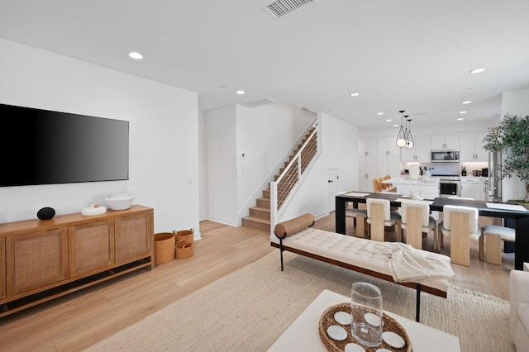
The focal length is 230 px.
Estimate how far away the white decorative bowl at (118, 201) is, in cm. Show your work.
Edges: (105, 202), (134, 198)
True size ≈ 38.5 cm
Size in the image = √((134 - 105)² + (202 - 198)²) = 29 px
Distance = focal length × true size / size in the image = 230 × 38.5 / 29 = 305.3 cm
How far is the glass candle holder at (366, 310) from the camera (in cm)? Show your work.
Edges: (365, 282), (366, 346)
True size ≈ 38.4 cm
Size in the image = √((366 - 365)² + (346 - 282)²) = 64 px
Distance = focal length × true size / size in the image = 230 × 38.4 / 64 = 138.0 cm
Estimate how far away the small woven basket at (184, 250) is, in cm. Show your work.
Edges: (183, 239), (183, 259)
True size ≈ 30.4 cm
Size in the image = 259 - 239 = 20 px
Distance = focal length × true size / size in the image = 230 × 30.4 / 20 = 349.6 cm
